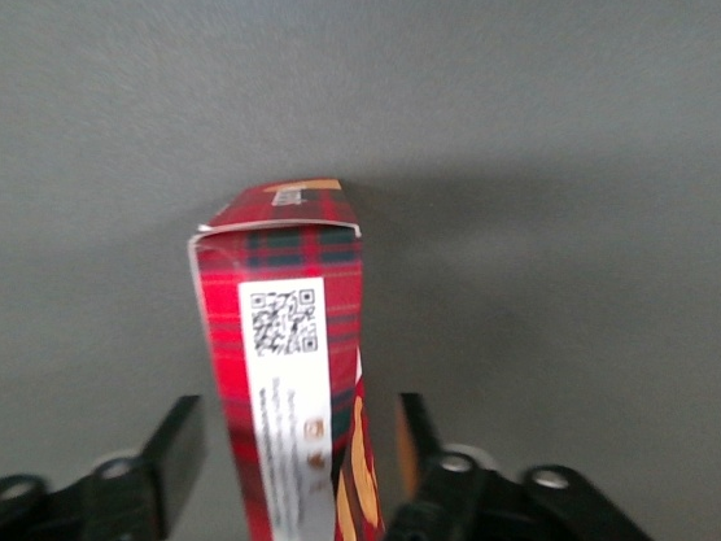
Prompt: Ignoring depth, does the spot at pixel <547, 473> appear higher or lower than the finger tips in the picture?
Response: lower

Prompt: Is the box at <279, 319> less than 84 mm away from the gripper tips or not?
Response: yes

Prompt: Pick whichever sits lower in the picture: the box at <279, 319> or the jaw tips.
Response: the jaw tips

